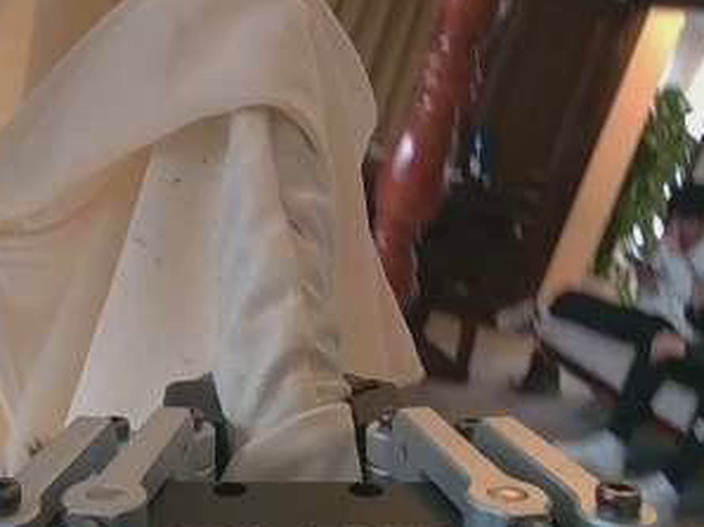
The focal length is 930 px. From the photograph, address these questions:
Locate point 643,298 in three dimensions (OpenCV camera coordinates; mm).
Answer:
(1319, 153, 4467)

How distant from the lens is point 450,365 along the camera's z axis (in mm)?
4136

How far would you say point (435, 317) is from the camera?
182.89 inches

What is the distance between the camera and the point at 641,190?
20.077ft

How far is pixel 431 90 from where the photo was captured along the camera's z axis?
108.2 centimetres

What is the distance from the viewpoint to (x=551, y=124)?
5.429 m

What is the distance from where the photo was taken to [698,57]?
5134 millimetres

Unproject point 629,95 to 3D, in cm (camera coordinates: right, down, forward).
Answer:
(160.9, -99.4, 560.4)

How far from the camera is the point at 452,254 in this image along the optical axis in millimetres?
3985

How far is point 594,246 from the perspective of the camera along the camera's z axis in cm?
590.7

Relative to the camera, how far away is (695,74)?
512.6cm

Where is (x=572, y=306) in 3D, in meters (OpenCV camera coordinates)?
(0.954, 0.178, 4.248)
